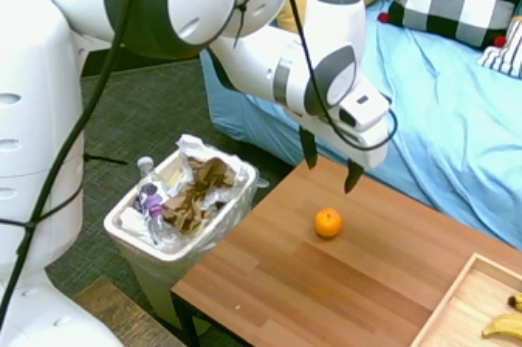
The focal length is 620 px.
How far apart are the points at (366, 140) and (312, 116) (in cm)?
12.8
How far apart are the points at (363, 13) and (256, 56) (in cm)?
15.5
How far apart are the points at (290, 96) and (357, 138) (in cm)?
17.9
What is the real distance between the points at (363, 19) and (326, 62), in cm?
9.5
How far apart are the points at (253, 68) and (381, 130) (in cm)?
22.5
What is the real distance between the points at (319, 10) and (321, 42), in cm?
4.6
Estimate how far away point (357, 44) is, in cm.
83.9
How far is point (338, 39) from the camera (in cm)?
80.3
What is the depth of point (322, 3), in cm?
80.4
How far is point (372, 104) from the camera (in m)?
0.91
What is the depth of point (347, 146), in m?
0.97
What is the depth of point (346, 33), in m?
0.81
